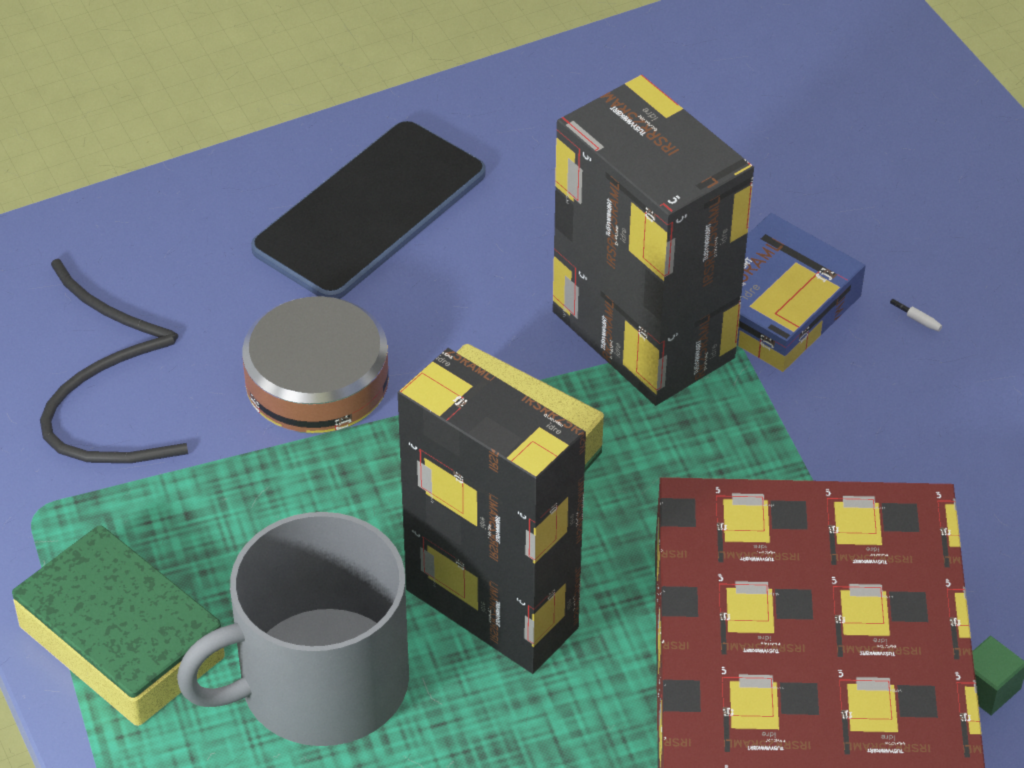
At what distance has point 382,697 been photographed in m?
1.393

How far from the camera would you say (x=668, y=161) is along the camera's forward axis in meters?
1.471

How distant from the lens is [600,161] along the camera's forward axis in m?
1.476

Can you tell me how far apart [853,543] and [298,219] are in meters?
0.439

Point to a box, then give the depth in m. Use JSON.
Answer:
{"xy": [792, 290], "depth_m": 1.587}

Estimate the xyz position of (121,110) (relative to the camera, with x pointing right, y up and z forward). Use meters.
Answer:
(-0.430, 0.301, 2.911)

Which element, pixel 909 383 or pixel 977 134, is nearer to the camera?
pixel 909 383

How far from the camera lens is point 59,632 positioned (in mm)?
1412

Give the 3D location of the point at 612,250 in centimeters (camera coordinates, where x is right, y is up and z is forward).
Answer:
(5.8, 7.6, 151.4)

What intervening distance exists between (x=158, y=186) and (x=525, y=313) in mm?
258

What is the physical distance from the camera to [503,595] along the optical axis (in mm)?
1402

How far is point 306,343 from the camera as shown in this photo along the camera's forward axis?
5.078 ft

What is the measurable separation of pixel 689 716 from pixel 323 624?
0.226 meters

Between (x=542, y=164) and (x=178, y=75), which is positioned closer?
(x=542, y=164)

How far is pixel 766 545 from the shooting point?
55.68 inches

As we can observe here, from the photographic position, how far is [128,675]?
139.3 cm

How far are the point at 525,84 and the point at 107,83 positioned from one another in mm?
1282

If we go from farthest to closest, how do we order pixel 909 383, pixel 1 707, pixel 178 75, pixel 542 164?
pixel 178 75 > pixel 1 707 > pixel 542 164 > pixel 909 383
